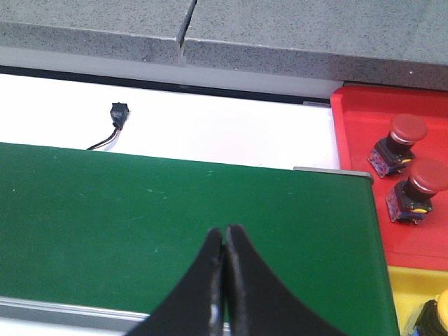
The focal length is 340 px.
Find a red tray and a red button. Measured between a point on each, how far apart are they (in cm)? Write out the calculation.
Red tray: pixel (365, 110), depth ≈ 48.9 cm
Red button: pixel (409, 127), depth ≈ 37.7 cm
Gap in the image plane ≈ 3.5 cm
Depth gap = 48.9 − 37.7 = 11.2 cm
Straight-line distance = √(gap in the image plane² + depth gap²) = √(3.5² + 11.2²) = 11.7 cm
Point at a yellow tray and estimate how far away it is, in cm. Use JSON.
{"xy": [416, 286], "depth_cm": 33.7}
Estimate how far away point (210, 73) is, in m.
0.488
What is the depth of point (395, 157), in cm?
40.2
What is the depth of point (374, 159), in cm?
42.8
